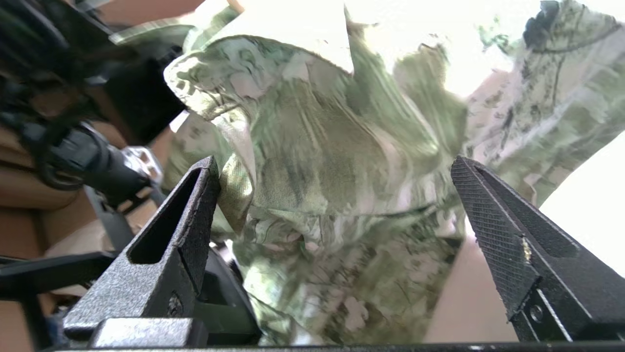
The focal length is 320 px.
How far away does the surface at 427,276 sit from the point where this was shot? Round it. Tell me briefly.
In this image, the depth of the surface at 427,276 is roughly 45 cm.

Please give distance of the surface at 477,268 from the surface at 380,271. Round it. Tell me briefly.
The surface at 477,268 and the surface at 380,271 are 13 cm apart.

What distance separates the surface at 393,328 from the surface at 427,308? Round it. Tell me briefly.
Between the surface at 393,328 and the surface at 427,308, the distance is 5 cm.

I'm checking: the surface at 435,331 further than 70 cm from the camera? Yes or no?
No.

